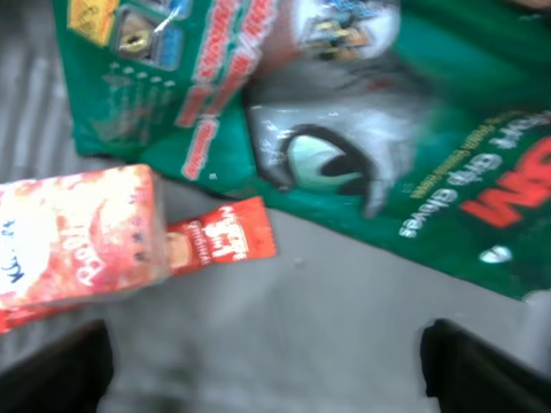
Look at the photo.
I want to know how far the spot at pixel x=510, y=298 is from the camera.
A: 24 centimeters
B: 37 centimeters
A
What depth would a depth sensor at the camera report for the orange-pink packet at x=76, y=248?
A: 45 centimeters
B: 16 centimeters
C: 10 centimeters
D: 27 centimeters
B
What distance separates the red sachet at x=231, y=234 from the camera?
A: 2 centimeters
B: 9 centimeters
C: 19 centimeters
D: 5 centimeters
C
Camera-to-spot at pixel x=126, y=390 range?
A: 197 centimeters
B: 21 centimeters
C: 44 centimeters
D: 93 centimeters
B
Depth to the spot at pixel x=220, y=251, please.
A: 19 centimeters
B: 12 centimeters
A
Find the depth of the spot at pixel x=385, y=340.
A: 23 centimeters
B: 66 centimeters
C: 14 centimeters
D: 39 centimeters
A
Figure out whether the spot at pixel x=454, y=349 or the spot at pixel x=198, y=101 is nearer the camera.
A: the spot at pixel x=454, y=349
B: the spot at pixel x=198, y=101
A
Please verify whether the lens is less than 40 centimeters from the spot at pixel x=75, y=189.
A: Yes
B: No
A
